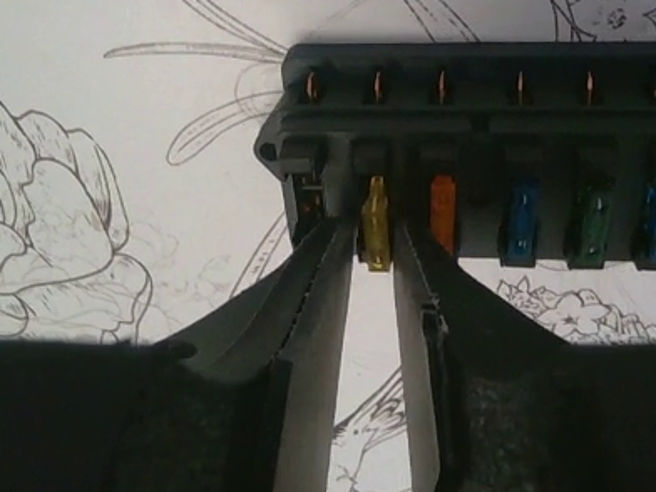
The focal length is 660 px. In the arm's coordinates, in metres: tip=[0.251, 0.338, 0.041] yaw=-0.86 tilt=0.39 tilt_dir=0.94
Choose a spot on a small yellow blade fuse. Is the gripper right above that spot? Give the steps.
Small yellow blade fuse: pixel (374, 210)
Where the gripper would land: (356, 234)
Gap right in the picture: about 0.004 m
Gap up in the picture: about 0.008 m
Picture right, in the arm's axes = (cos(yaw), sin(yaw)) = (cos(-0.86), sin(-0.86)) = (0.652, -0.758)
Picture up, in the arm's axes = (-sin(yaw), cos(yaw)) = (0.758, 0.652)
Move = gap right * picture right + gap up * picture up = 0.004 * (0.652, -0.758) + 0.008 * (0.758, 0.652) = (0.009, 0.002) m
Target = tip + move = (0.251, 0.338) + (0.009, 0.002) = (0.260, 0.340) m
Distance to move = sqrt(0.009^2 + 0.002^2) = 0.009 m
Lined up (within 0.02 m)? 0.009 < 0.02, so yes
